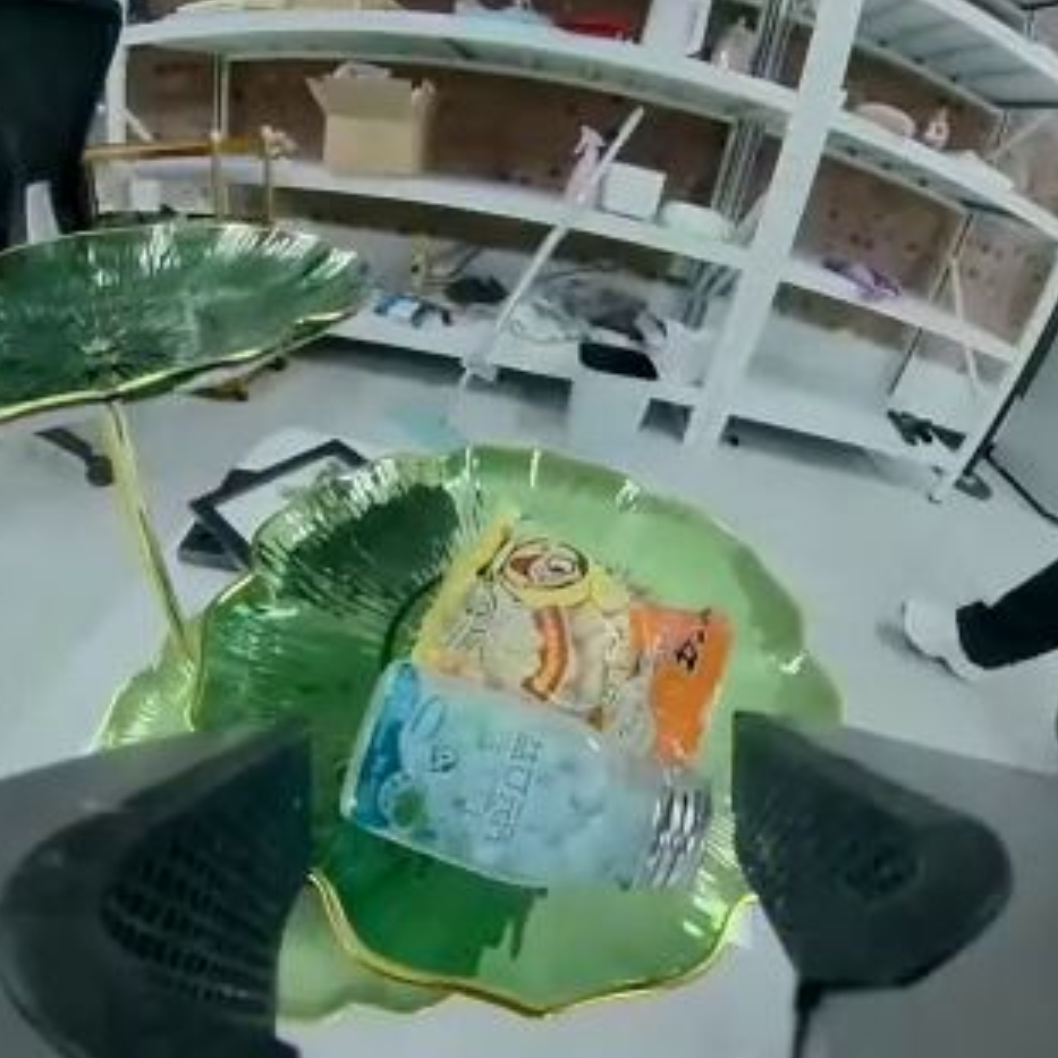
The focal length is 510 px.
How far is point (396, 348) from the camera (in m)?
1.736
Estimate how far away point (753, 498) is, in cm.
139.2
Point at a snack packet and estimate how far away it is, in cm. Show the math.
Position in the image: (532, 620)
Opposite edges: (447, 582), (714, 692)
Size in the image = √((714 − 447)² + (692 − 582)²) = 289 px
Real size ≈ 9.7 cm
Distance from the camera = focal length × real size / size in the image = 510 × 9.7 / 289 = 17.1 cm
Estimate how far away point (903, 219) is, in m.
1.641
